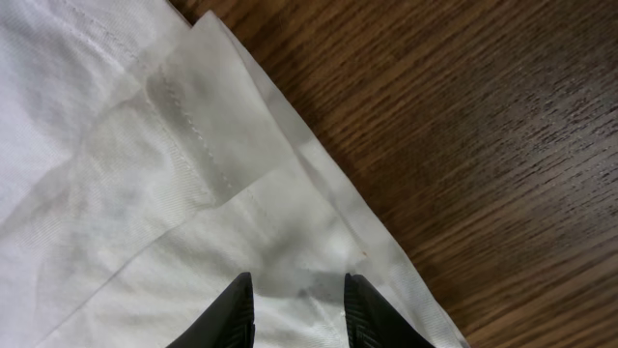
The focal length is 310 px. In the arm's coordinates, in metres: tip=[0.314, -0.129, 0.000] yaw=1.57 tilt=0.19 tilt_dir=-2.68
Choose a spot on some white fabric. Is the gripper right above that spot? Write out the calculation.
White fabric: pixel (177, 188)
Spot straight below the gripper: (308, 271)
Error right in the picture ≈ -0.042 m
Error up in the picture ≈ 0.028 m
Picture right, in the arm's axes = (cos(yaw), sin(yaw)) = (cos(1.57), sin(1.57)) = (0.001, 1.000)
Picture up, in the arm's axes = (-sin(yaw), cos(yaw)) = (-1.000, 0.001)
Move = error right × picture right + error up × picture up = -0.042 × (0.001, 1.000) + 0.028 × (-1.000, 0.001) = (-0.028, -0.042) m
Target = tip + move = (0.314, -0.129) + (-0.028, -0.042) = (0.286, -0.171) m
Distance to move = √((-0.028)² + (-0.042)²) = 0.050 m
Lined up (within 0.02 m)? 0.050 ≥ 0.02, so no
